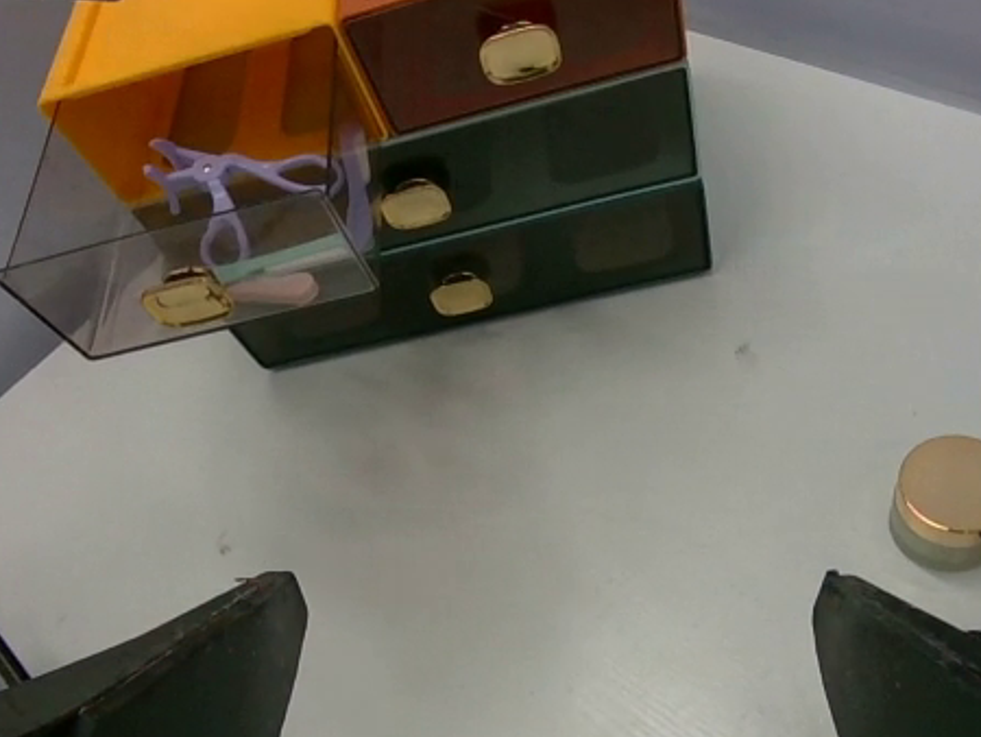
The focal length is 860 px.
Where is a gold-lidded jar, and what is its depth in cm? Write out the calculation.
Position in the image: (955, 489)
Endpoints: (939, 566), (970, 440)
Size in pixels = √((970 - 939)² + (566 - 440)²) = 130 px
Actual size ≈ 6.5 cm
Distance from the camera = focal length × actual size / size in pixels = 860 × 6.5 / 130 = 43.0 cm
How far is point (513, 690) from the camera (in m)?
0.462
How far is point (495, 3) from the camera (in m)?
0.407
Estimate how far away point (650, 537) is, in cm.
49.0
